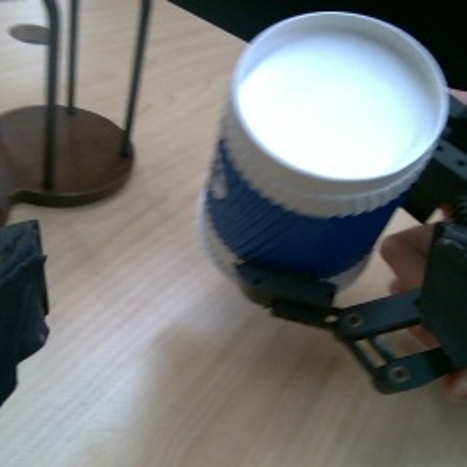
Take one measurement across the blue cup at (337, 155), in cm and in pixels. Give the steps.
Real size ≈ 5.9 cm
Edge pixels: (223, 125), (417, 176)
Size in pixels = √((417 - 223)² + (176 - 125)²) = 201 px
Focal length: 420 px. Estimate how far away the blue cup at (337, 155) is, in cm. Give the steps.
Distance = focal length · real size / size in pixels = 420 · 5.9 / 201 = 12.3 cm
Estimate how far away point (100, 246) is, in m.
0.259
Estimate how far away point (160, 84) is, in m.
0.424
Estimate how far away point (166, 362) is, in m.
0.214
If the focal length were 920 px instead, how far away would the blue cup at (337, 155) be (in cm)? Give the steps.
Distance = focal length · real size / size in pixels = 920 · 5.9 / 201 = 27.0 cm
